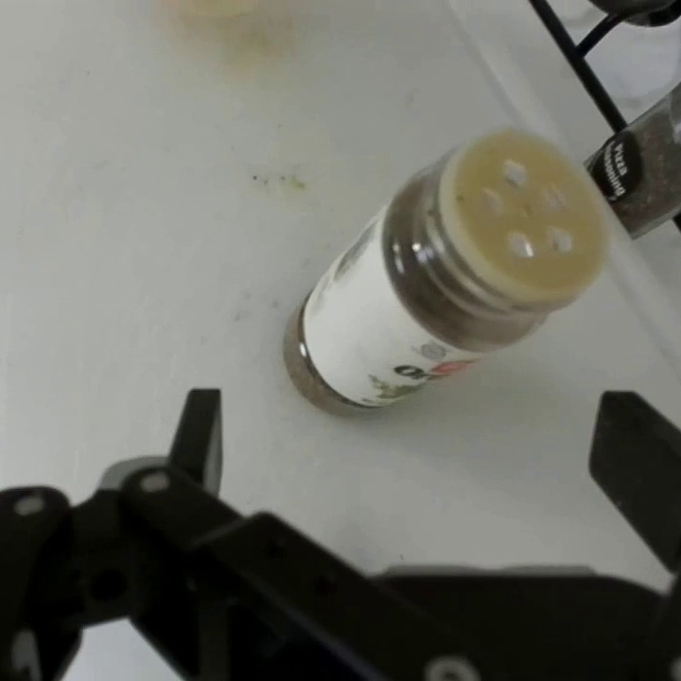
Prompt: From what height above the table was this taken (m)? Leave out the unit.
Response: 0.217

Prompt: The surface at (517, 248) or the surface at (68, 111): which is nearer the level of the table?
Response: surface at (68, 111)

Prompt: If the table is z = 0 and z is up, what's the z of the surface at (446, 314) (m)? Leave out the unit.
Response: 0.088

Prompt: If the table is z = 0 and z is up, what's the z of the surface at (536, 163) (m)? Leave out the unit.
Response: 0.107

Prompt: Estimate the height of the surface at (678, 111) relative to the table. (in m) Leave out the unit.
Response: 0.038

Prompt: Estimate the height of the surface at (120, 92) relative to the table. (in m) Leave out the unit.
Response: 0.000

